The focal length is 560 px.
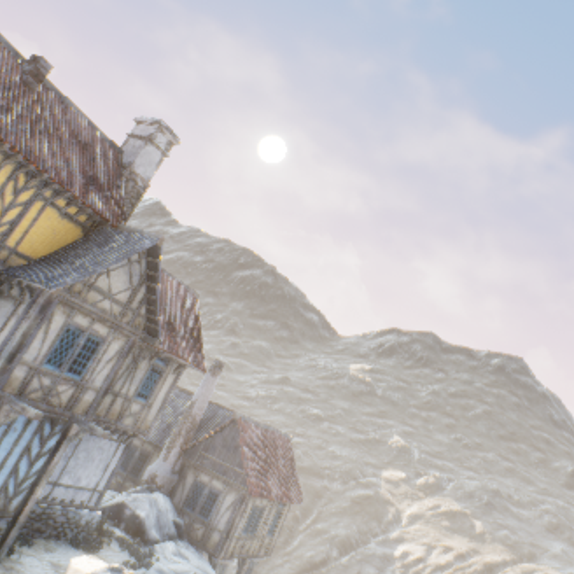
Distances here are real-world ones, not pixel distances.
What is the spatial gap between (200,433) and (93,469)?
10705 millimetres

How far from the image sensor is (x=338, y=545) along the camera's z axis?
196 feet

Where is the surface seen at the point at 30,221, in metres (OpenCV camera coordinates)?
(-7.67, -2.22, 18.25)

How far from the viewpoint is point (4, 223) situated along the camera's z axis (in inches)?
692

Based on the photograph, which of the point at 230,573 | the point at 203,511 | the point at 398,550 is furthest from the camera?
the point at 398,550

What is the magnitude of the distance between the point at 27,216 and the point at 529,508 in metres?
83.6

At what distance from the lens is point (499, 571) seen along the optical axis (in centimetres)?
6165

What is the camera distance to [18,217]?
1784 cm

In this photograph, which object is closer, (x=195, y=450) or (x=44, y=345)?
(x=44, y=345)

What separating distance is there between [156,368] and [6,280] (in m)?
7.38

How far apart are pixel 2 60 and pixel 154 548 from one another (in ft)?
63.8

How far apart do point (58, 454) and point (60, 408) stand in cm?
132

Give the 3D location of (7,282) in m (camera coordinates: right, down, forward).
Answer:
(-8.06, -0.37, 18.06)

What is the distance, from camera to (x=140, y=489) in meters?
29.1

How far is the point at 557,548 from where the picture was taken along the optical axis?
232ft

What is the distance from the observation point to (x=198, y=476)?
31.5 metres

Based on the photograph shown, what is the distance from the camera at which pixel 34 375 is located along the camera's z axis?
1801 centimetres

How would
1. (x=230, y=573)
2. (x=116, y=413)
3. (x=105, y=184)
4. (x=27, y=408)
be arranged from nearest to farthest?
(x=27, y=408), (x=105, y=184), (x=116, y=413), (x=230, y=573)

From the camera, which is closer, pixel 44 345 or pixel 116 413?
pixel 44 345

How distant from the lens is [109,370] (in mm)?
20279

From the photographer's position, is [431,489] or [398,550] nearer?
[398,550]

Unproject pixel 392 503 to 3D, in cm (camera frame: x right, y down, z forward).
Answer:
(1326, 2490, 7087)

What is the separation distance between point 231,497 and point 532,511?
66.2 meters
